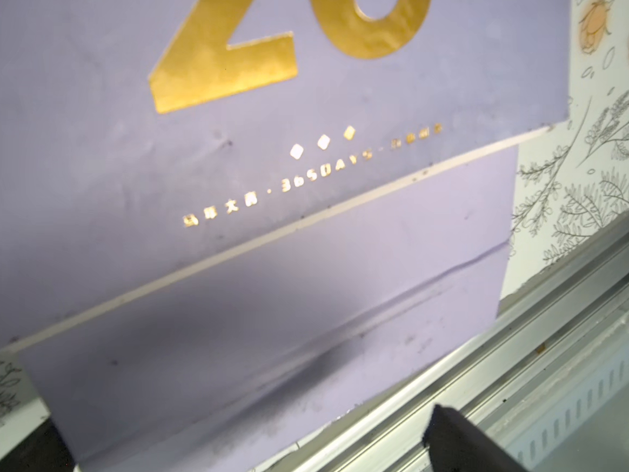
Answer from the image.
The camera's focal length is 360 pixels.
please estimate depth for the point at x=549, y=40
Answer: 4.0in.
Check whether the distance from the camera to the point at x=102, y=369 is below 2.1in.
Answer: No.
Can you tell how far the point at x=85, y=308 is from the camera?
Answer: 2.4in.
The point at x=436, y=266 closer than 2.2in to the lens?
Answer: No.
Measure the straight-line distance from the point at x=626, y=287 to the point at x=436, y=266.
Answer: 8.5in.
